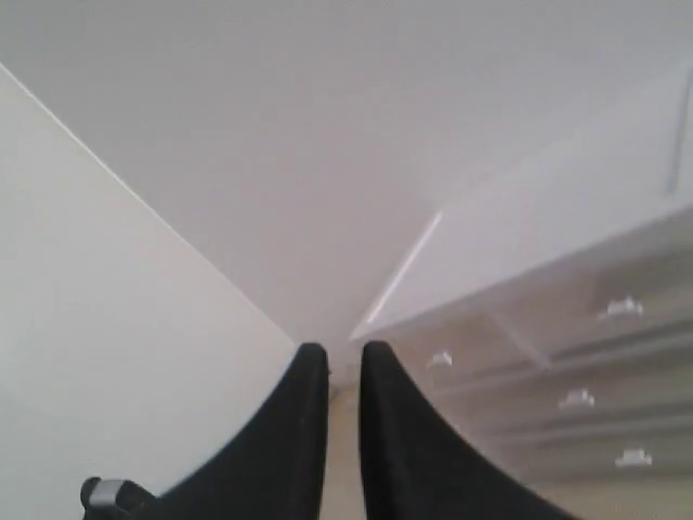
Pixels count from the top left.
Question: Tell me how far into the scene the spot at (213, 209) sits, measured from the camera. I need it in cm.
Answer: 96.6 cm

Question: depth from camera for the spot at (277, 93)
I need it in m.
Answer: 0.718 m

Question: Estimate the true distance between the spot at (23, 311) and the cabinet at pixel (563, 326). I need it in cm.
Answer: 85.2 cm

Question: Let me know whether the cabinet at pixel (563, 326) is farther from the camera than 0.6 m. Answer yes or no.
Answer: no

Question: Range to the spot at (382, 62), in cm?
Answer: 61.2 cm

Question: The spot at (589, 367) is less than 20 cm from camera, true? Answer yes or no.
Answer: no

